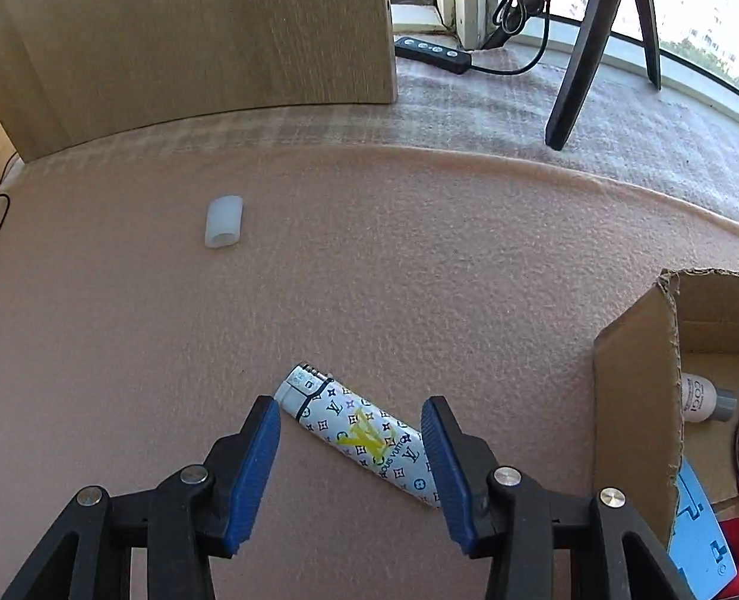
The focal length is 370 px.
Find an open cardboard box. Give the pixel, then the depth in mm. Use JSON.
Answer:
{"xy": [635, 374], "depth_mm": 102}

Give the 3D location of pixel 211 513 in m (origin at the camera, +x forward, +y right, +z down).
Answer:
(0.065, -0.034, 0.047)

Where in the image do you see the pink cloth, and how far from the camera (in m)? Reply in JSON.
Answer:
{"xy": [347, 267], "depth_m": 0.181}

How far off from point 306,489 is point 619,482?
0.12m

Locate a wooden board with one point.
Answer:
[182, 6]

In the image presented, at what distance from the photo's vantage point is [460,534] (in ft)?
0.22

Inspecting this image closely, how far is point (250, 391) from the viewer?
16.0 cm

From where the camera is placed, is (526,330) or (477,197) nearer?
(526,330)

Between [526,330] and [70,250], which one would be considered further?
[70,250]

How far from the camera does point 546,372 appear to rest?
14.6 centimetres

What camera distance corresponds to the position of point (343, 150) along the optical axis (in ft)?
0.70

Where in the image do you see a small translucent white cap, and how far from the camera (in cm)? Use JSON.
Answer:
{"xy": [223, 222], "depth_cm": 19.3}

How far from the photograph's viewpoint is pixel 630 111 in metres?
0.22

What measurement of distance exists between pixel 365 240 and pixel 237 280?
0.231 ft

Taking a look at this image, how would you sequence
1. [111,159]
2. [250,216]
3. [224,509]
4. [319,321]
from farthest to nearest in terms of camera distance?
[111,159] > [250,216] > [319,321] > [224,509]

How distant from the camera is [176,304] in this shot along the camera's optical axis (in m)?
0.19

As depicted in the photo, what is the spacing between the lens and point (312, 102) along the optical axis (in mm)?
244

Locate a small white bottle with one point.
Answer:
(701, 397)

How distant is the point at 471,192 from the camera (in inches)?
7.52

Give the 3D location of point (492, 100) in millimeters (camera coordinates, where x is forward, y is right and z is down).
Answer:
(226, 90, -144)

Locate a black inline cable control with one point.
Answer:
(434,54)

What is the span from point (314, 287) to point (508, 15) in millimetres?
266

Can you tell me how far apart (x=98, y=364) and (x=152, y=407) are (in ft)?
0.19
